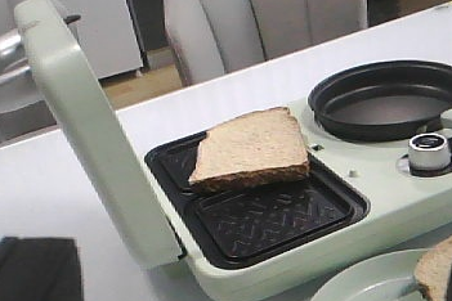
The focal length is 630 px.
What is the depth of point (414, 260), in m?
0.49
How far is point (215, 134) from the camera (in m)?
0.64
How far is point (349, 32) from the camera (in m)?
1.47
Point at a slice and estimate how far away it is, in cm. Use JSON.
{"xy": [253, 149], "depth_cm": 59.0}
